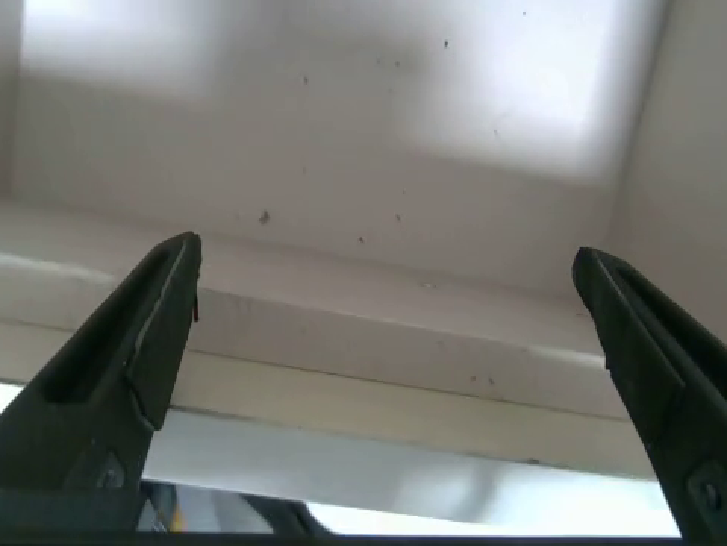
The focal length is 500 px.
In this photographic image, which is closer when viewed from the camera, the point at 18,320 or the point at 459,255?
the point at 18,320

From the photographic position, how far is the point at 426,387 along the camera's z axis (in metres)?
0.144

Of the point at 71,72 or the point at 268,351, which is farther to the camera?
the point at 71,72

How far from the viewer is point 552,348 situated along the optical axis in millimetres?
143

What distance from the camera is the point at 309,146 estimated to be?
0.259 m

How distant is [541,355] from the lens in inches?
5.60

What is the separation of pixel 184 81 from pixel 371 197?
4.41 inches

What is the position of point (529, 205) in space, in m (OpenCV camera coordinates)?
(0.089, -0.036, 0.269)

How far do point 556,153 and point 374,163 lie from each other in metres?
0.096

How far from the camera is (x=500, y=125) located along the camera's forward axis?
0.855 feet

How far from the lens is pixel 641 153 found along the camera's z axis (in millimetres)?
255

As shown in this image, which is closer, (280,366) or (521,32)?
(280,366)

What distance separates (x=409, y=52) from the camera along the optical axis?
9.89 inches

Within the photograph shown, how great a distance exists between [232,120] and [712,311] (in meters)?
0.231

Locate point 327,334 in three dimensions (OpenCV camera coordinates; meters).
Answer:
(-0.010, 0.017, 0.141)

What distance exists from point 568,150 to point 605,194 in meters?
0.032

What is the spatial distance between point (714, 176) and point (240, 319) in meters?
0.198

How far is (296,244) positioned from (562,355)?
0.162 meters

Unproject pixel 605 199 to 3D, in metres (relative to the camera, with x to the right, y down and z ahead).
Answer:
(0.130, -0.040, 0.270)

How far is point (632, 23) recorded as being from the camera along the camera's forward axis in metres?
0.254

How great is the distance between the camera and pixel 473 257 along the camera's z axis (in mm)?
273
